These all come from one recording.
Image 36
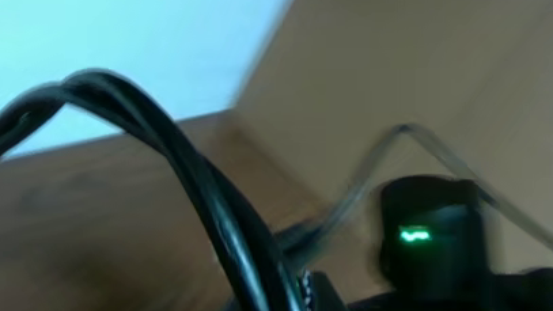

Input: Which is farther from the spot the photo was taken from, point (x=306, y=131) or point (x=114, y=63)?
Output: Point (x=306, y=131).
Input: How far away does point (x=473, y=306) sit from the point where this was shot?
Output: 25.8 cm.
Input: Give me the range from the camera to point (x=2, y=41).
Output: 51.4 cm.
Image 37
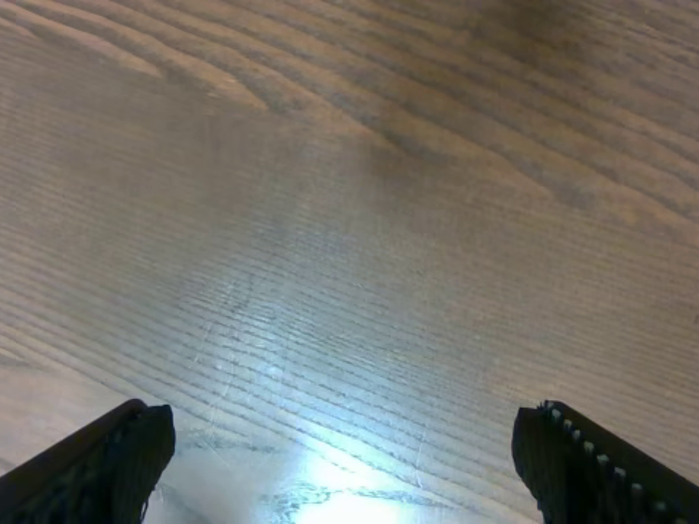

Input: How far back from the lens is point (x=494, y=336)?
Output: 26.0 cm.
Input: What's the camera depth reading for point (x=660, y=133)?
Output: 24.5 cm.
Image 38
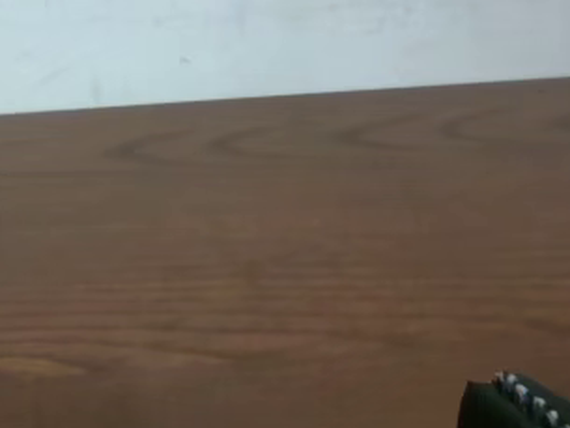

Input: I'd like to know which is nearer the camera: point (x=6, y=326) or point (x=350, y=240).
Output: Point (x=6, y=326).
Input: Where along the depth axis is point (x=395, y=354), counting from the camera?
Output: 33.3 cm.
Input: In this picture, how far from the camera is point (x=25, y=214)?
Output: 42.9 cm.
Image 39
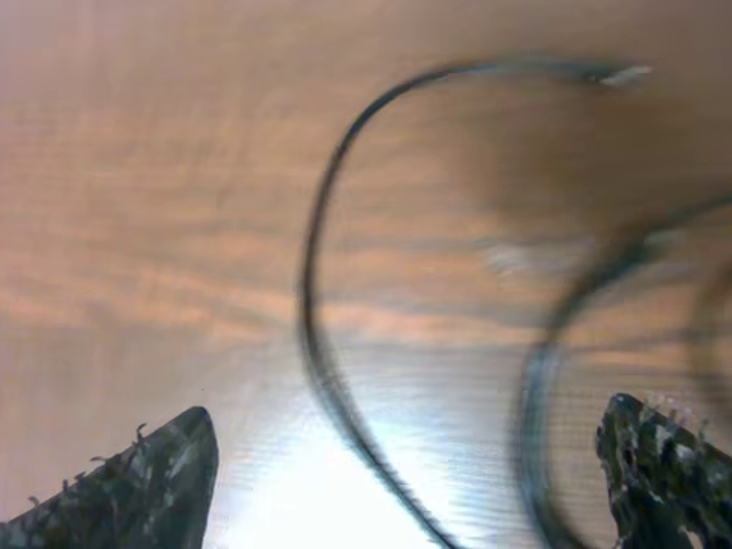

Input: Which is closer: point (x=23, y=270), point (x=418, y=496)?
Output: Point (x=418, y=496).
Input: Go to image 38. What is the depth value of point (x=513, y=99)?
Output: 62.3 cm.
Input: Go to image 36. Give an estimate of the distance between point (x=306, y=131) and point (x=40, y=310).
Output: 64.4 cm.
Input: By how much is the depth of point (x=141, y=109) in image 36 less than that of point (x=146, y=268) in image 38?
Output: 29.1 cm.
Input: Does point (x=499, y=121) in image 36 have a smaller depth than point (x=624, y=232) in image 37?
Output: No.
